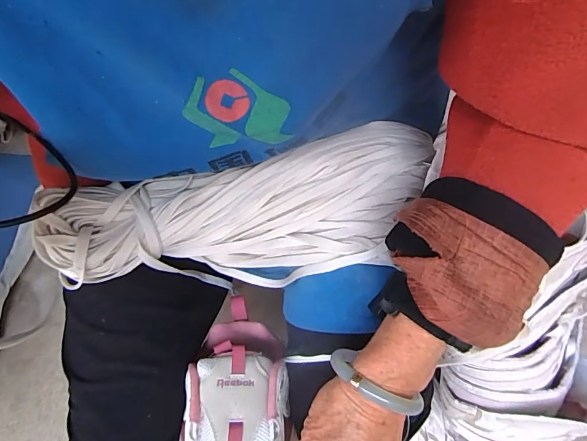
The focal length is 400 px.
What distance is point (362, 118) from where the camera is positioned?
1.090 ft

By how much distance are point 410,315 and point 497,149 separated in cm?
11.1

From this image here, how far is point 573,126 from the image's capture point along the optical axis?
206 millimetres

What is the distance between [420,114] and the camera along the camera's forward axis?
0.39 metres

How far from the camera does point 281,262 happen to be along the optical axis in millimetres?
354

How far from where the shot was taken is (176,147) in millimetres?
265

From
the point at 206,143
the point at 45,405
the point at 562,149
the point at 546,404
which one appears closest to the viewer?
the point at 562,149

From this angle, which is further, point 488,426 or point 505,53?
point 488,426

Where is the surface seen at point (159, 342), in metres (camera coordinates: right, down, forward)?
(-0.116, 0.105, 0.343)

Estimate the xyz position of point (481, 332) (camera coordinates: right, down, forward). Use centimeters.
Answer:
(10.5, 6.3, 22.2)

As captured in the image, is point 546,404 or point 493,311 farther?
point 546,404

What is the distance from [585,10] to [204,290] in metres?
0.35

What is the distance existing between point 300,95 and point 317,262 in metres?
0.15

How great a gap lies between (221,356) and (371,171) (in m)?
0.20

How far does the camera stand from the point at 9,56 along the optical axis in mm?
193

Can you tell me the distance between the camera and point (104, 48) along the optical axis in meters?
0.20

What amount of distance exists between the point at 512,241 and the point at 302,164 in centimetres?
16.2

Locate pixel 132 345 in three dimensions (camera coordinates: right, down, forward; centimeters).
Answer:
(-13.4, 10.4, 33.1)

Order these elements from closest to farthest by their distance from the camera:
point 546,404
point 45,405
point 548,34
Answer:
point 548,34 → point 546,404 → point 45,405

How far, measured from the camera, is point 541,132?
0.21m

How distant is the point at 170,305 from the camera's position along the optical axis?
1.175 ft

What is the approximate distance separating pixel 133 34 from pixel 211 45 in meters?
0.04
